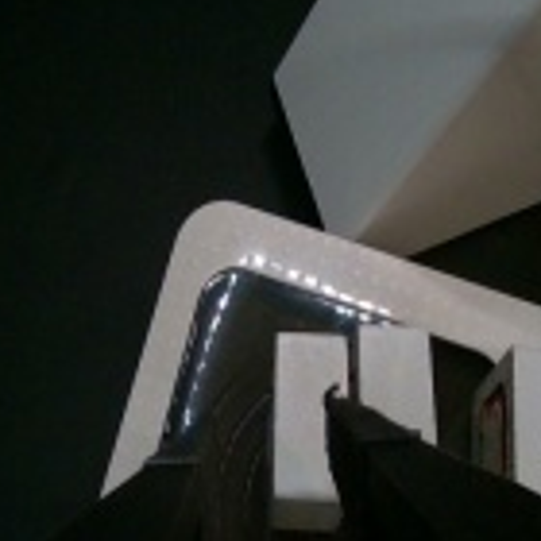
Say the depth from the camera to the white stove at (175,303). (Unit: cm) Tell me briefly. Estimated at 21.0 cm.
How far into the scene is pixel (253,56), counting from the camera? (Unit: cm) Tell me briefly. Roughly 26.9 cm.
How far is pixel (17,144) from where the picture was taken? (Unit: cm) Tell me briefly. It's about 24.8 cm away.
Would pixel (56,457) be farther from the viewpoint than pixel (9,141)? Nope
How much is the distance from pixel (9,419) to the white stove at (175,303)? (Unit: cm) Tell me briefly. They're about 6.7 cm apart.
